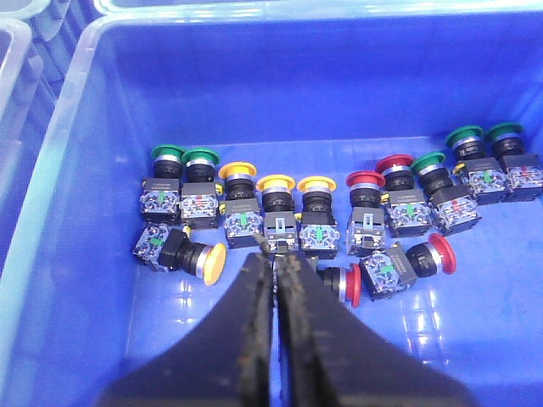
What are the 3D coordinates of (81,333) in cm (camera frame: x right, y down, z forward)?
(-12.4, 9.7, 27.3)

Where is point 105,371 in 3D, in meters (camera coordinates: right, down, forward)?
(-0.122, 0.137, 0.307)

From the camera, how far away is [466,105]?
42.6 centimetres

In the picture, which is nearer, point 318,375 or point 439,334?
point 318,375

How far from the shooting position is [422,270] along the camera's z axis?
0.36 m

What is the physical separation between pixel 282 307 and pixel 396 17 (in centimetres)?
30.2

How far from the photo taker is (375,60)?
0.37 meters

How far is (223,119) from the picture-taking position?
1.391 ft

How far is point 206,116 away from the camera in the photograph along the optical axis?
419 mm

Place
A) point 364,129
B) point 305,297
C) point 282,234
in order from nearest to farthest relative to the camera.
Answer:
point 305,297 → point 282,234 → point 364,129

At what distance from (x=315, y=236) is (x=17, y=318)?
0.767ft

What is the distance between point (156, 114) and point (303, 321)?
36.4cm

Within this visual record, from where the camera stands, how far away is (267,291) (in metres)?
0.10

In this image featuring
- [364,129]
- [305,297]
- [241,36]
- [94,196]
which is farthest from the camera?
[364,129]

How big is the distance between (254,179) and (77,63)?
19.8cm

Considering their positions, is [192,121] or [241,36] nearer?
[241,36]

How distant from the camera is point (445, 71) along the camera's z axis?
385mm

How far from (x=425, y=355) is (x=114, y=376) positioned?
0.25 meters

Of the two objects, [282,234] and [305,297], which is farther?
[282,234]

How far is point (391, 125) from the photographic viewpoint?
44.7cm

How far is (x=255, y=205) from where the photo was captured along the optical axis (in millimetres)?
389

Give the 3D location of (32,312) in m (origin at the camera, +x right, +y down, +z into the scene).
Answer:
(-0.127, 0.068, 0.222)

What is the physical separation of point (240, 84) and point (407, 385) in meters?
0.35
